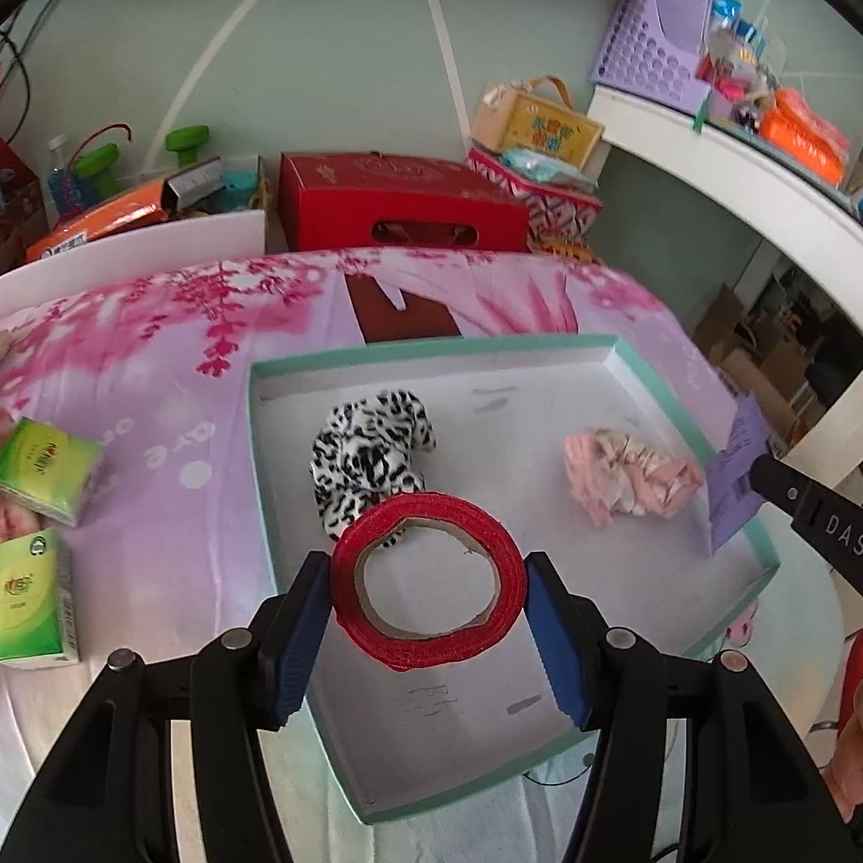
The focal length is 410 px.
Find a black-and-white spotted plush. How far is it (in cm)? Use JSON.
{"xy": [370, 452], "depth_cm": 16.8}
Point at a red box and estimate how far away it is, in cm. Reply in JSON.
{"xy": [400, 203], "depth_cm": 43.1}
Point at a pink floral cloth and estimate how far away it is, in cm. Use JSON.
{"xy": [161, 399], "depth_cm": 21.9}
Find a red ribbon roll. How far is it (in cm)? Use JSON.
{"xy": [427, 638], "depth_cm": 10.7}
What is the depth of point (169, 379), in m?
0.23
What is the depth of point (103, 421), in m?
0.20
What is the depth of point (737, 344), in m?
1.18
